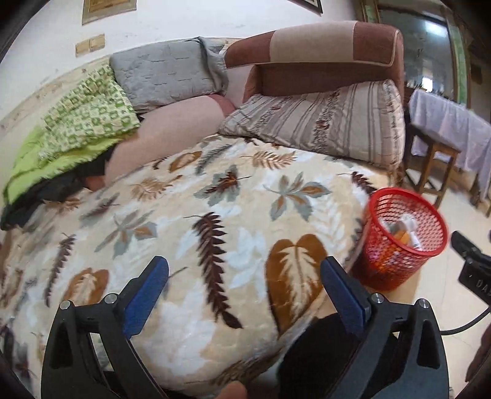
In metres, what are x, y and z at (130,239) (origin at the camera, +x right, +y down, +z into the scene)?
(-0.231, 0.071, 0.330)

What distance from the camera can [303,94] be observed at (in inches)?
29.48

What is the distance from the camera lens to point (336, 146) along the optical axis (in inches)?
20.06

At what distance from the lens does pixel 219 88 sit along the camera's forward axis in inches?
35.86

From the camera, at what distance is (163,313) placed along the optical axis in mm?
205

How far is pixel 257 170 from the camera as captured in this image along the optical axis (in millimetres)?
506

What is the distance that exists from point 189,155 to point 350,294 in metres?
0.69

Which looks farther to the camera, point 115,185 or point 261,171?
point 115,185

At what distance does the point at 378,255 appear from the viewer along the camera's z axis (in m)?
0.30

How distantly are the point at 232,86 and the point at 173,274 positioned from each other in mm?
990

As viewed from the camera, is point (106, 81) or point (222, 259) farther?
point (106, 81)

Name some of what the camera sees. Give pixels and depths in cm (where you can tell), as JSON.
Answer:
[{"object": "basket", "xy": [405, 241]}, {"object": "leaf-patterned blanket", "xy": [190, 233], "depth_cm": 33.6}]

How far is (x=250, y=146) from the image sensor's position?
0.62 m

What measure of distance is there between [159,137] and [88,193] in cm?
37.4

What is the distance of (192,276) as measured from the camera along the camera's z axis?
255mm

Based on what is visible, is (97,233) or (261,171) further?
(261,171)

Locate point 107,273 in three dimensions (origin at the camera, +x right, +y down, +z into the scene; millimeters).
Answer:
(-244, 123, 255)

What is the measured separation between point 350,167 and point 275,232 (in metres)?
0.32
